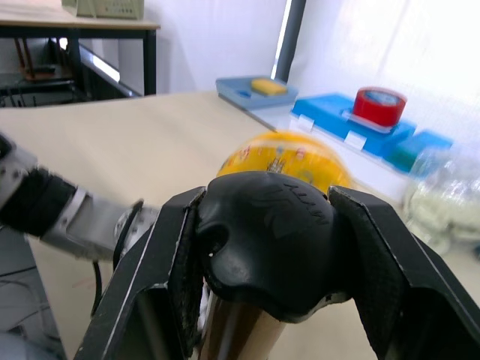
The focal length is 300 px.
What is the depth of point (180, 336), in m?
0.062
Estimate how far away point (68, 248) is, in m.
0.262
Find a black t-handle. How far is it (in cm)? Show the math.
Position in the image: (265, 229)
Edge pixels: (200, 252), (349, 242)
Size in the image = √((349 - 200)² + (252 - 242)²) = 149 px
Physical size ≈ 3.8 cm
Distance = focal length · physical size / size in the image = 300 · 3.8 / 149 = 7.7 cm
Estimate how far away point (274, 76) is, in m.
1.047
